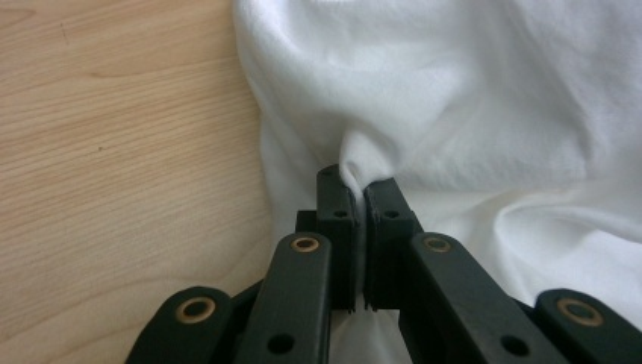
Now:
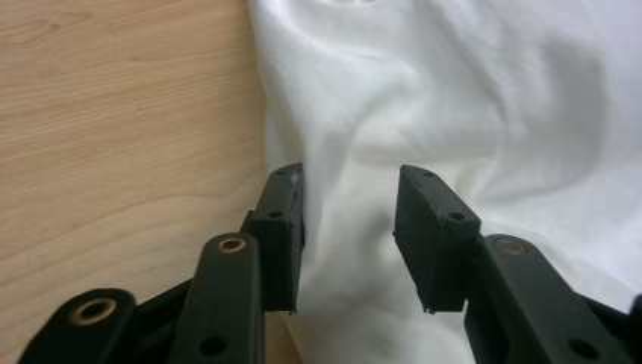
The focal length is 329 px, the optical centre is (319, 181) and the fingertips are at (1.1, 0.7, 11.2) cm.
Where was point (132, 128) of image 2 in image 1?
[90, 178]
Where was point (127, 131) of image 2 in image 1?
[84, 182]
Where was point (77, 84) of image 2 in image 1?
[15, 113]
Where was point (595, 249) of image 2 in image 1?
out of view
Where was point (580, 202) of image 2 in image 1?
out of view
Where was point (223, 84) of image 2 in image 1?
[213, 108]
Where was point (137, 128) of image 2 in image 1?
[97, 177]
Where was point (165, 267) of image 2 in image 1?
out of view
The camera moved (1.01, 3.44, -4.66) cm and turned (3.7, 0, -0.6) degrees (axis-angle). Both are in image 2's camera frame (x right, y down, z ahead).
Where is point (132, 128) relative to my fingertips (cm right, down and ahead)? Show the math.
Match in image 1: (90, 178)
Lens distortion: small
Without the rotation = (90, 178) rotated by (-3.7, 0, 0.6) degrees = (90, 197)
Parallax in y = 197 - 128 = 69 px
Pixels from centre = 197 - 181 = 16 px
Depth = (focal length · move down - pixels from centre · move ahead) / parallax = (329 · 3.44 - 16 · (-4.66)) / 69 = (1131.76 - (-74.56)) / 69 = 1206.32 / 69 = 17.5 cm
Right of the camera = (x - centre x) · depth / focal length = (132 - 319) · 17.5 / 329 = -9.9 cm
Down from the camera = (y - centre y) · depth / focal length = (128 - 181) · 17.5 / 329 = -2.8 cm
From the fingertips = (right, down, depth) - fingertips = (-9.9, -2.8, 17.5) - (1.1, 0.7, 11.2) = (-11.0, -3.5, 6.3) cm
Would closing now pinch that exact spot? no
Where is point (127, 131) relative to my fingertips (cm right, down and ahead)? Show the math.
Match in image 1: (84, 182)
Lens distortion: small
Without the rotation = (84, 182) rotated by (-3.7, 0, 0.6) degrees = (83, 201)
Parallax in y = 201 - 131 = 70 px
Pixels from centre = 201 - 181 = 20 px
Depth = (focal length · move down - pixels from centre · move ahead) / parallax = (329 · 3.44 - 20 · (-4.66)) / 70 = (1131.76 - (-93.2)) / 70 = 1224.96 / 70 = 17.5 cm
Right of the camera = (x - centre x) · depth / focal length = (127 - 319) · 17.5 / 329 = -10.2 cm
Down from the camera = (y - centre y) · depth / focal length = (131 - 181) · 17.5 / 329 = -2.7 cm
From the fingertips = (right, down, depth) - fingertips = (-10.2, -2.7, 17.5) - (1.1, 0.7, 11.2) = (-11.3, -3.4, 6.3) cm
Would closing now pinch that exact spot? no
